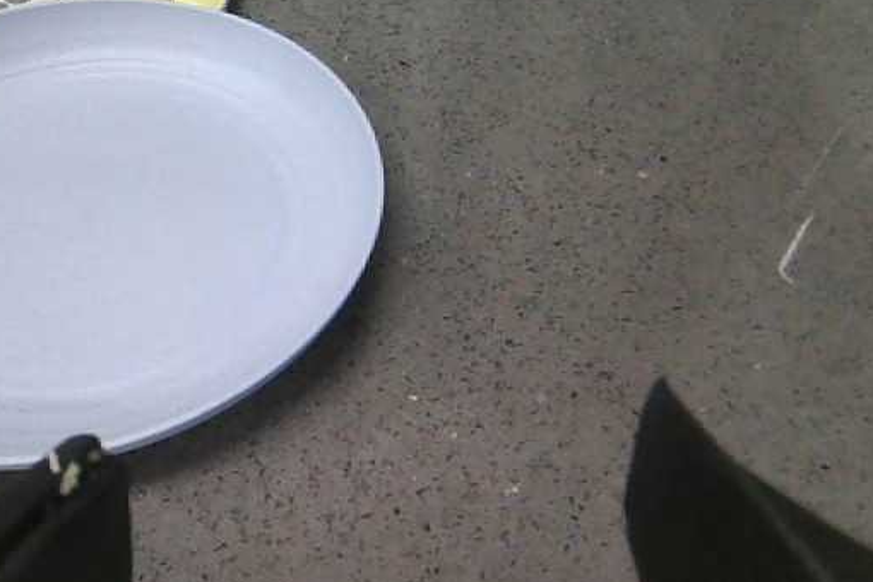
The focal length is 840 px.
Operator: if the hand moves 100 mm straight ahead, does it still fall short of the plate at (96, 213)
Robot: yep
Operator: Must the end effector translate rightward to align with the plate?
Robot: nope
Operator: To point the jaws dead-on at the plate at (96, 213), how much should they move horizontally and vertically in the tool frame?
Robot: 106 mm to the left, 29 mm down
